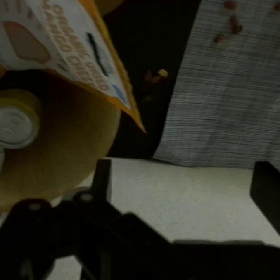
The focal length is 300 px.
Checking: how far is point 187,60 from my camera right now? 47.0 cm.
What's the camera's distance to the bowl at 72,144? 38.6 cm.
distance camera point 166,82 48.3 cm.
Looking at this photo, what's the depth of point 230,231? 49.1 cm.
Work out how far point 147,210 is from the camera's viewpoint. 48.6 cm.
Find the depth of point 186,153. 56.8 cm.
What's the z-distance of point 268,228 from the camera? 51.7 cm.
